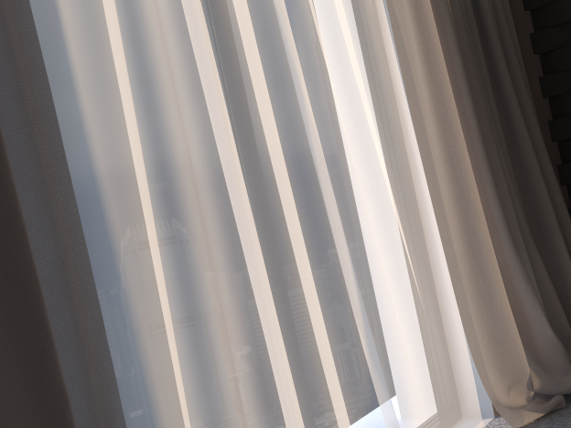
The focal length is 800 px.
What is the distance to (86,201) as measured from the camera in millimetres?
1768

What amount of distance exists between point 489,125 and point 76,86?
179cm

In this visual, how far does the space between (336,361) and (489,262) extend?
2.74 feet

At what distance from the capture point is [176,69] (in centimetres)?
201

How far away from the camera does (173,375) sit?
1826 mm

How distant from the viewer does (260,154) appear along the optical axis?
2153 mm

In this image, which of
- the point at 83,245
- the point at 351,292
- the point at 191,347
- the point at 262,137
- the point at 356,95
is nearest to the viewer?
the point at 83,245

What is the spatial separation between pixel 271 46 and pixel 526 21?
1.72 m

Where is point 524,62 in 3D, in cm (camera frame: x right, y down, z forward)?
(109, -70, 356)

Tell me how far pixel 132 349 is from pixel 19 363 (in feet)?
1.24

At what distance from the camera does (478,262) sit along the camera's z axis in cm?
291

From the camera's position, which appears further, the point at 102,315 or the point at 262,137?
the point at 262,137

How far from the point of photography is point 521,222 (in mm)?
3115

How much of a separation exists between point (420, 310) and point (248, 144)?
904 mm

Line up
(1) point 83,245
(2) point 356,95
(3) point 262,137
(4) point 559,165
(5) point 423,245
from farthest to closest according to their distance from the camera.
(4) point 559,165, (5) point 423,245, (2) point 356,95, (3) point 262,137, (1) point 83,245

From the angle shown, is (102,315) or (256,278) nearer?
(102,315)

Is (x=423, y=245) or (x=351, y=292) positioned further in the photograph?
(x=423, y=245)

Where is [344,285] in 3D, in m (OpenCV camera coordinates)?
(0.17, 0.21, 2.33)

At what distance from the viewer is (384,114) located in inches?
107

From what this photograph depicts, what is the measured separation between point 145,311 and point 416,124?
137 cm

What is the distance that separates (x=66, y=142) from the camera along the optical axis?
175cm

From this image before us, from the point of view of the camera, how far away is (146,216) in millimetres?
1827

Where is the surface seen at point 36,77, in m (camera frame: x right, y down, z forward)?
(-0.48, -0.27, 1.64)
